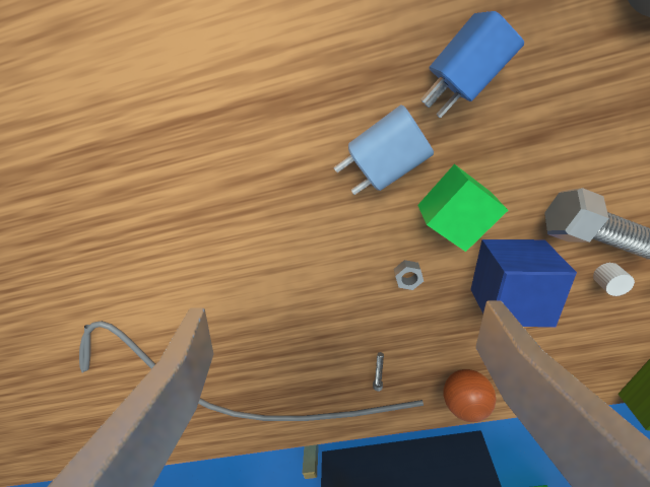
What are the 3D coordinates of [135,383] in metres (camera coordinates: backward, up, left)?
(-0.367, -0.134, 0.182)

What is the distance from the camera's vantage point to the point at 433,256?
290 mm

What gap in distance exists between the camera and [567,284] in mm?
245

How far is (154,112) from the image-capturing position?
0.243 metres

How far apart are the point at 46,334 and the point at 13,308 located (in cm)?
3.3

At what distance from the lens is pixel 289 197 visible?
0.884 ft

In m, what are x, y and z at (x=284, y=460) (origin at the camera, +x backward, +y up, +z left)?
(-1.779, -1.008, 0.187)

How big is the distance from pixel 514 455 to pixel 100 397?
6.201 ft

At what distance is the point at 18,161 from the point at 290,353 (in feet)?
0.821

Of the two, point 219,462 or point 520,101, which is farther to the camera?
point 219,462

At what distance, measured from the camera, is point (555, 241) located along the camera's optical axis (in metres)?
0.281

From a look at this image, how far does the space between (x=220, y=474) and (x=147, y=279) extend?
75.63 inches

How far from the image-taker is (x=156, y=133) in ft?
0.819

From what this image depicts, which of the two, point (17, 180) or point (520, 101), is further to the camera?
point (17, 180)

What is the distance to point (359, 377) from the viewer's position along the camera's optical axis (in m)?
0.356

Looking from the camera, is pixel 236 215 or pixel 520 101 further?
pixel 236 215

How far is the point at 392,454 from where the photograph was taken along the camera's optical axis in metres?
1.642

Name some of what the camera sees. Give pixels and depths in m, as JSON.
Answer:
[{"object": "bolt", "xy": [592, 220], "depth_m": 0.238}, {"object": "block", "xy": [460, 208], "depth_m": 0.236}, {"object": "plug", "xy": [388, 150], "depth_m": 0.225}, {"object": "nut", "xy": [411, 280], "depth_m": 0.295}]
